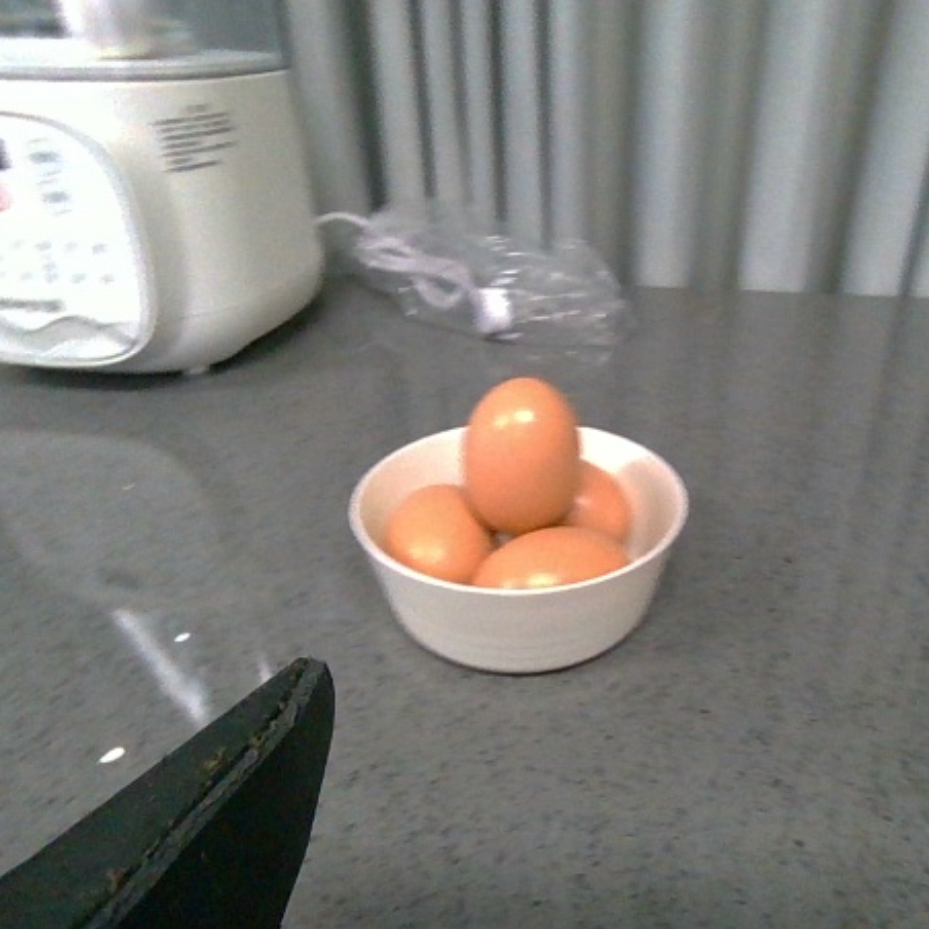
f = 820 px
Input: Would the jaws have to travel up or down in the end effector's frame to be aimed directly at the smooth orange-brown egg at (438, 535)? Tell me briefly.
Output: It's down in the gripper's frame.
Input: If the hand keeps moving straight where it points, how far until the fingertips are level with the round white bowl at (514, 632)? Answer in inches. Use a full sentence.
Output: Ignoring sideways offset, the round white bowl at (514, 632) is ahead of the fingertips along the gripper's axis by 5.1 in.
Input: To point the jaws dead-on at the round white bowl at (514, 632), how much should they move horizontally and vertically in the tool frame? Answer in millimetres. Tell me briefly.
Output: Move 30 mm to the left and 96 mm down.
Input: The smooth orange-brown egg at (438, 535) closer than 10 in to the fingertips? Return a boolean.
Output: True
